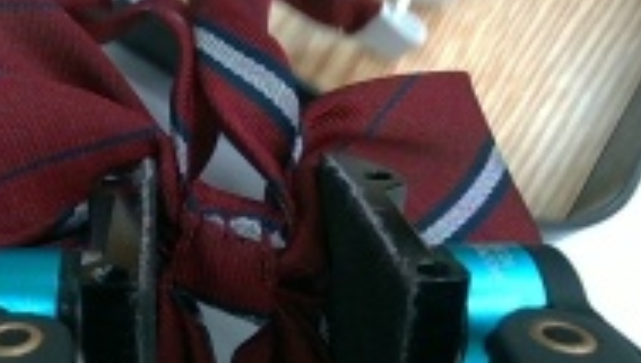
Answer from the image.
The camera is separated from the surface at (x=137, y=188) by 9 cm.
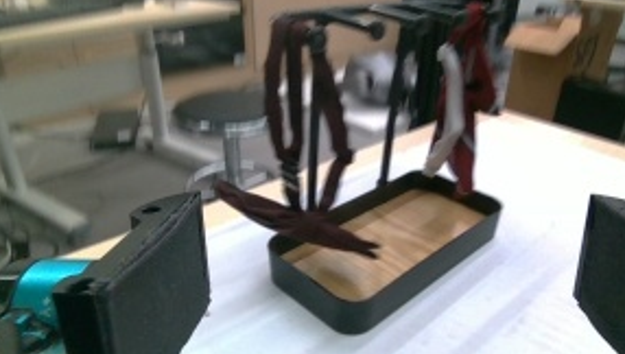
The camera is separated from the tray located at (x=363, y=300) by 30 cm.
